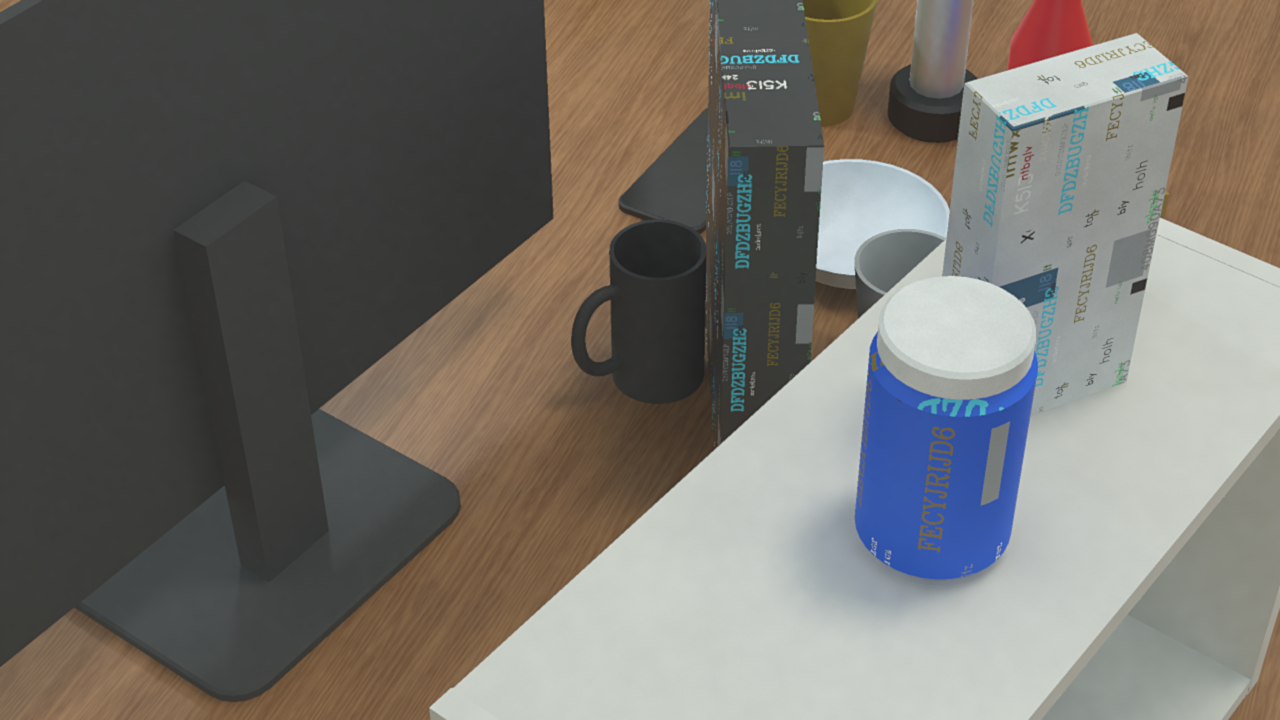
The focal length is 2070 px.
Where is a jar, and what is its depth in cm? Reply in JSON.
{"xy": [945, 426], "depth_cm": 84.6}
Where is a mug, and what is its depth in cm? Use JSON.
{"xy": [651, 312], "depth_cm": 137.8}
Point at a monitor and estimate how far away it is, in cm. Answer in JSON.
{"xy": [237, 301], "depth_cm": 116.1}
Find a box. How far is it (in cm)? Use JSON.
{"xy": [1068, 201], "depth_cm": 90.6}
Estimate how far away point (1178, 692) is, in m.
1.224
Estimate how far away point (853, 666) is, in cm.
87.9
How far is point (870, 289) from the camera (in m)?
1.370
